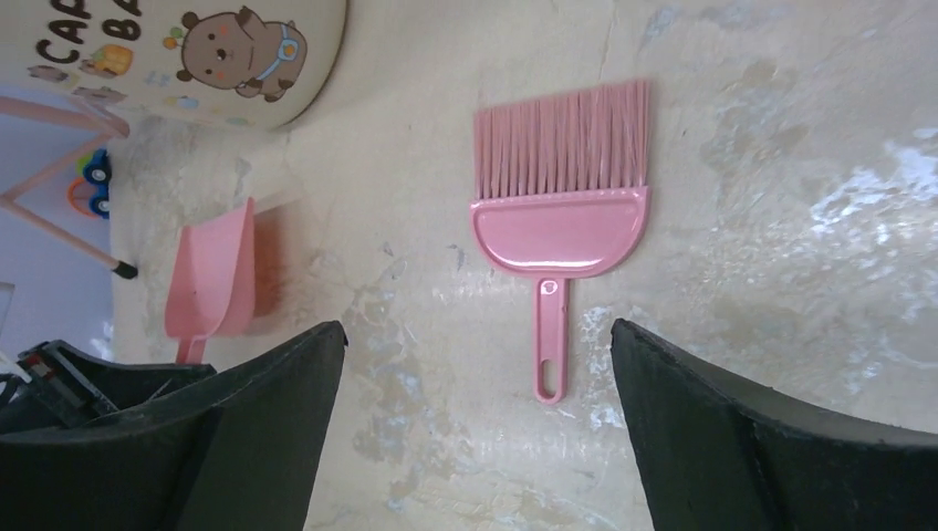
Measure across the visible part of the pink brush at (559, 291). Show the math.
Actual size ≈ 19.2 cm
Opposite edges: (558, 401), (561, 95)
Apparent size = √((561 - 558)² + (401 - 95)²) = 306 px
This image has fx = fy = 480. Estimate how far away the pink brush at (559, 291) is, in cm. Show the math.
Depth = focal length × actual size / apparent size = 480 × 19.2 / 306 = 30.1 cm
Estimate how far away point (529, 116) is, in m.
0.316
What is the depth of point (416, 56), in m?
0.370
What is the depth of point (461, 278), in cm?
34.6
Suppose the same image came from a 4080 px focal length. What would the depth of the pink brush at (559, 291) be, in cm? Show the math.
Depth = focal length × actual size / apparent size = 4080 × 19.2 / 306 = 256.0 cm
